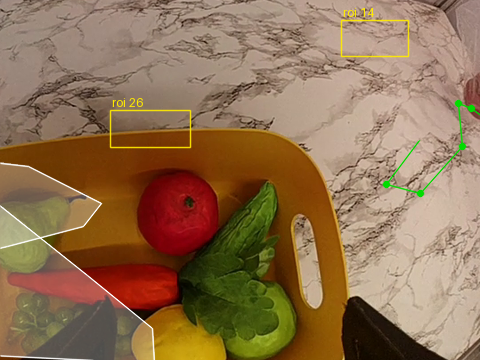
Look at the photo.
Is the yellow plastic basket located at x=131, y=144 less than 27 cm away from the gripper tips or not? yes
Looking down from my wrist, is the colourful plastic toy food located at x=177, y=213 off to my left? yes
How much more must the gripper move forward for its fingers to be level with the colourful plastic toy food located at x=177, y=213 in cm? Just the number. 13
